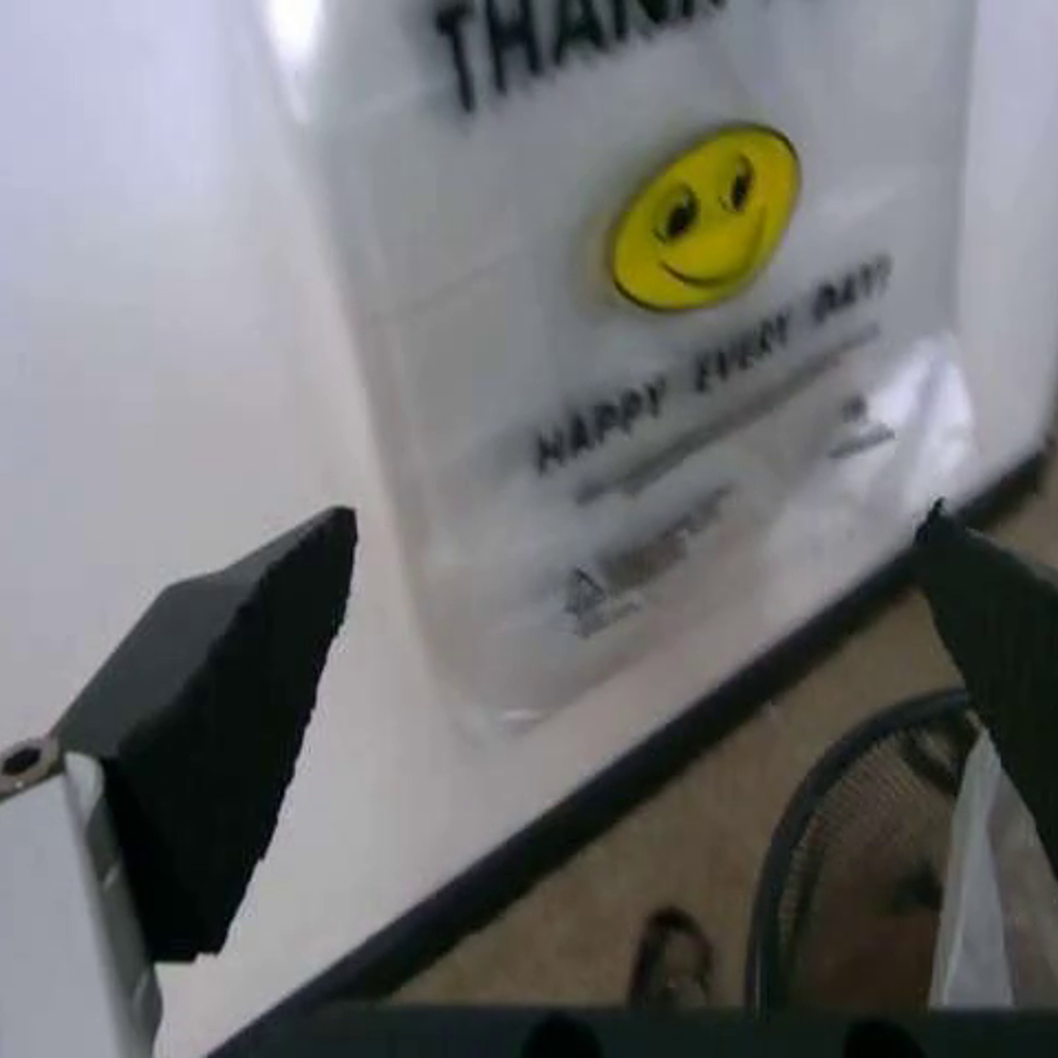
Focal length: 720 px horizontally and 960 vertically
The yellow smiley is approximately 6.6 cm in width.
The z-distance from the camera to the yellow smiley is 35.3 cm.
